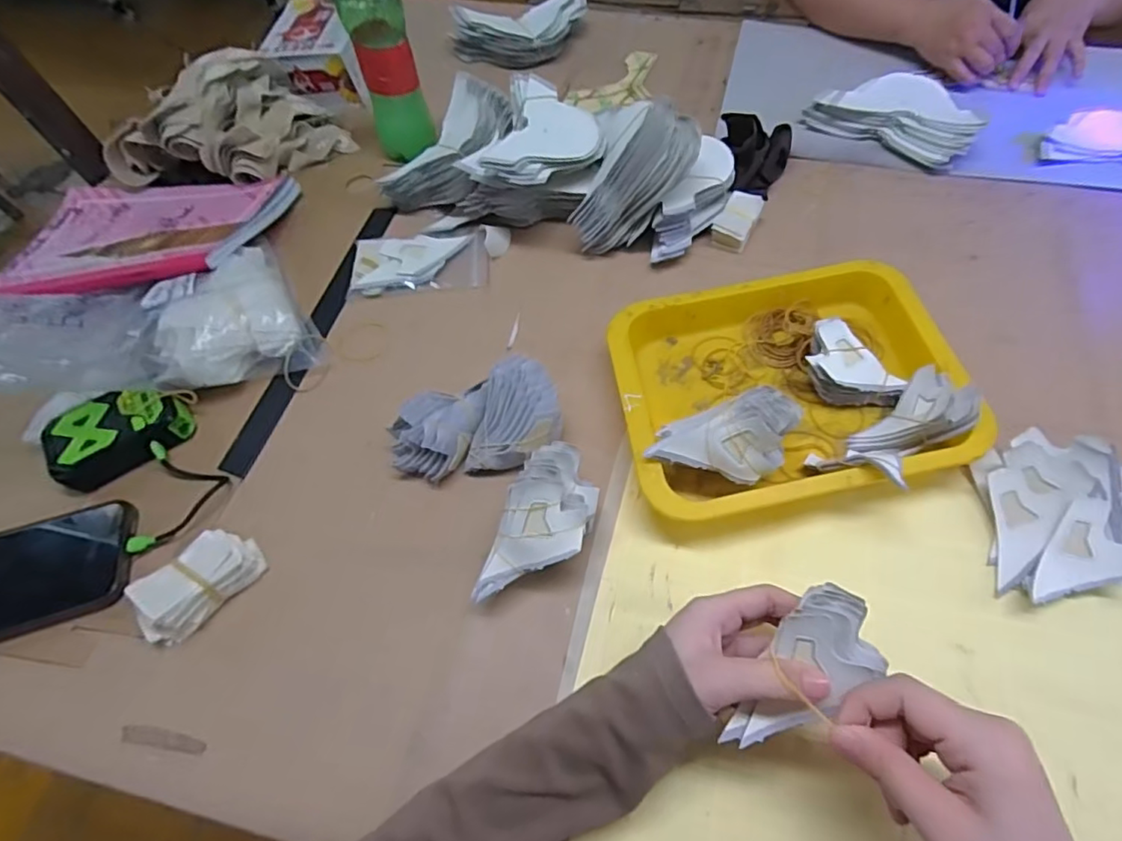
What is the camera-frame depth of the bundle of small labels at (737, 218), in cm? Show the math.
Opposite edges: (751, 193), (721, 246)
Actual size across the line of sight ≈ 6.1 cm
Apparent size = √((751 − 721)² + (246 − 193)²) = 61 px
Focal length ≈ 590 px
Distance = focal length × actual size ÷ apparent size = 590 × 6.1 ÷ 61 = 59.0 cm
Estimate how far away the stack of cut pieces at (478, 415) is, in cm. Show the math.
Opposite edges: (392, 463), (558, 394)
Actual size across the line of sight ≈ 13.9 cm
Apparent size = √((558 − 392)² + (463 − 394)²) = 180 px
Distance = focal length × actual size ÷ apparent size = 590 × 13.9 ÷ 180 = 45.6 cm
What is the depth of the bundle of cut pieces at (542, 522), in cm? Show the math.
Opposite edges: (554, 442), (500, 590)
Actual size across the line of sight ≈ 10.6 cm
Apparent size = √((554 − 500)² + (590 − 442)²) = 158 px
Distance = focal length × actual size ÷ apparent size = 590 × 10.6 ÷ 158 = 39.6 cm
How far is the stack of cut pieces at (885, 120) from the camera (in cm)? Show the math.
Opposite edges: (814, 100), (967, 150)
Actual size across the line of sight ≈ 18.4 cm
Apparent size = √((967 − 814)² + (150 − 100)²) = 161 px
Distance = focal length × actual size ÷ apparent size = 590 × 18.4 ÷ 161 = 67.4 cm
